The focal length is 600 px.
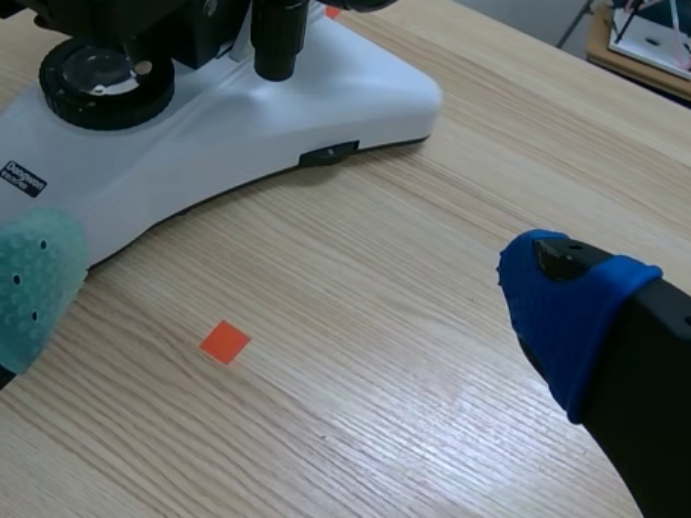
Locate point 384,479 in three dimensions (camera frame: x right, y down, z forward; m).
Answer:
(0.019, 0.106, 0.291)

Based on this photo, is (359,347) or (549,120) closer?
(359,347)

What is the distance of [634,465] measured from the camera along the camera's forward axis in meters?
0.092

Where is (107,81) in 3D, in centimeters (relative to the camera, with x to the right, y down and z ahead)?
(-11.7, -8.7, 28.5)

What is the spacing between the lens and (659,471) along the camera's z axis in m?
0.087

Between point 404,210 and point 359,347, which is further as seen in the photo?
point 404,210

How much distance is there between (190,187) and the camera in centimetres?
32.2

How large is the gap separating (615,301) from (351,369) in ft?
0.776

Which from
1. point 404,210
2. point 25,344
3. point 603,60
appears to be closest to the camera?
point 25,344

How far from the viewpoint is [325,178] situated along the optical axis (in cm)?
39.0

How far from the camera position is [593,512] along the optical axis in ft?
0.983

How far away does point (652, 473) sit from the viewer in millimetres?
88

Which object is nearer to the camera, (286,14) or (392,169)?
(286,14)

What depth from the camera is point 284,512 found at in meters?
0.274

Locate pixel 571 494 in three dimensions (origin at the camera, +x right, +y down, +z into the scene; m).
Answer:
(0.114, 0.119, 0.303)

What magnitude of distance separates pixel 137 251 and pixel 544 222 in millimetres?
262

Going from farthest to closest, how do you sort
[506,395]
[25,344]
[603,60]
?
[603,60]
[506,395]
[25,344]

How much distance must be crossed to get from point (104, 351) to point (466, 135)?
0.286 meters

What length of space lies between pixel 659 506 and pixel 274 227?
29.3 cm

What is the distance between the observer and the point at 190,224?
1.155ft

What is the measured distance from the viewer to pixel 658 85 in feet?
3.332

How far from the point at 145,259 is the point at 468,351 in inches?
7.46

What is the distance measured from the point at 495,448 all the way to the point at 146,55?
10.63 inches
